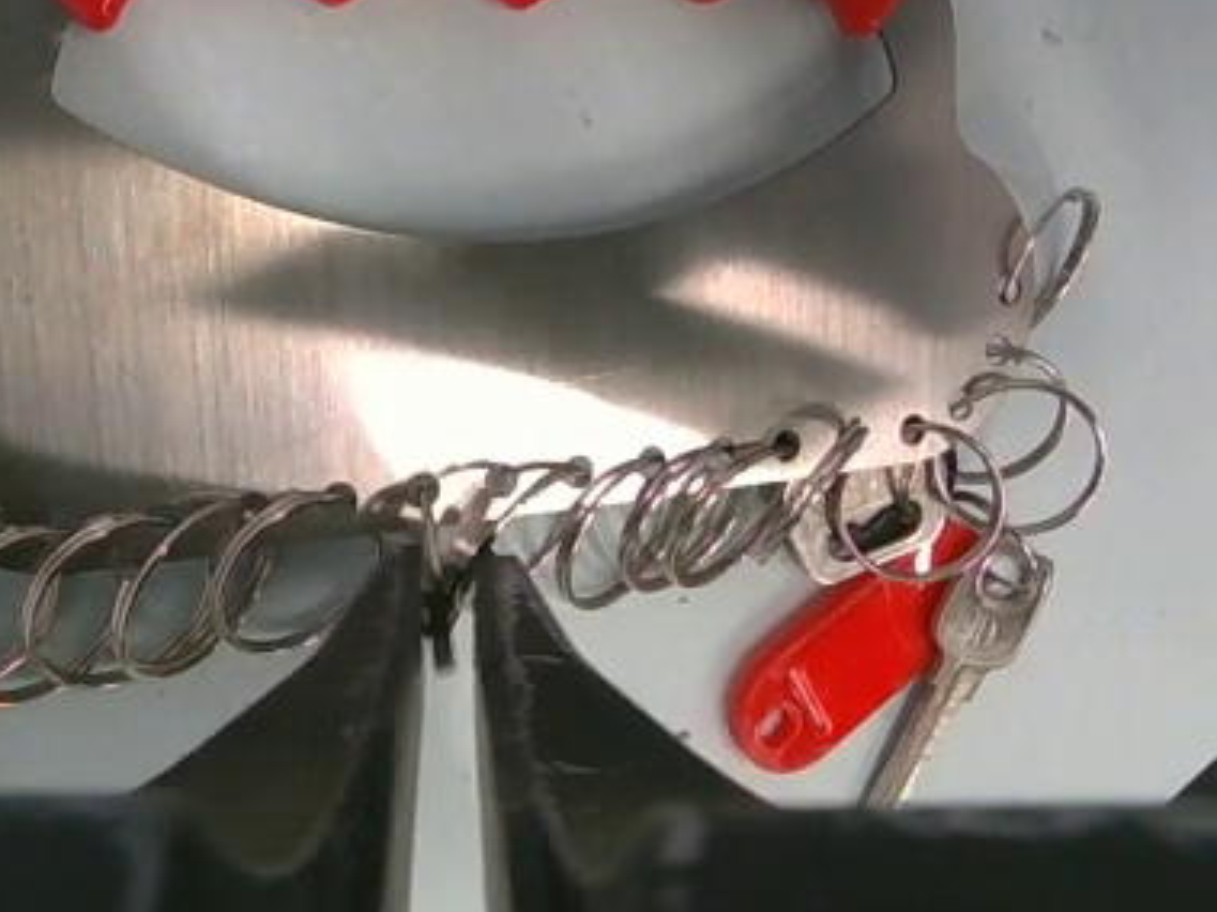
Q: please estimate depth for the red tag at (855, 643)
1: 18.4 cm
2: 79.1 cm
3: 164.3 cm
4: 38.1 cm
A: 1
